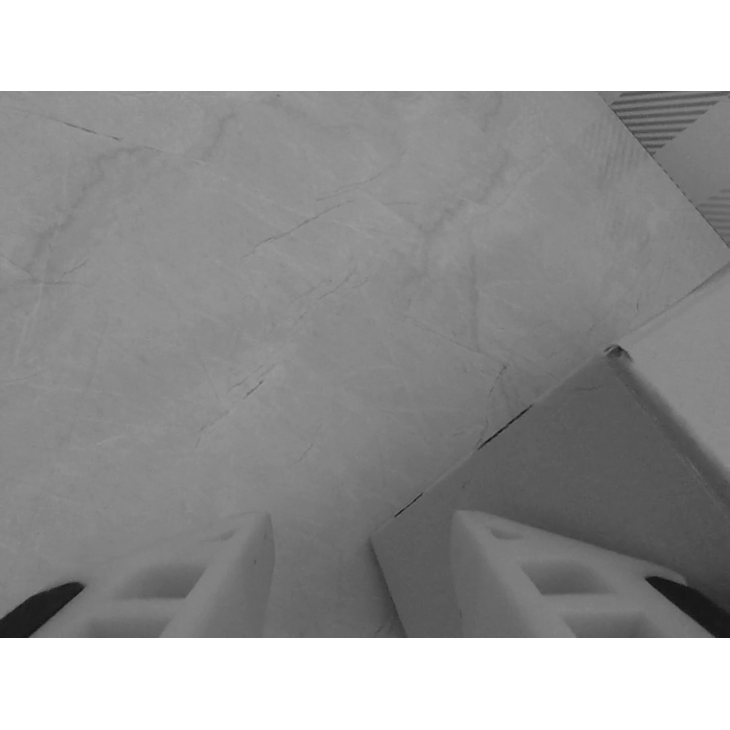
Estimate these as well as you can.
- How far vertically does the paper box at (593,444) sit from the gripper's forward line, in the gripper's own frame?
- In gripper coordinates, the vertical delta from the gripper's pointing axis to the paper box at (593,444) is 0.027 m up.
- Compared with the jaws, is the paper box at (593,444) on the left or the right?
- From the hand's current position, the paper box at (593,444) is to the right.
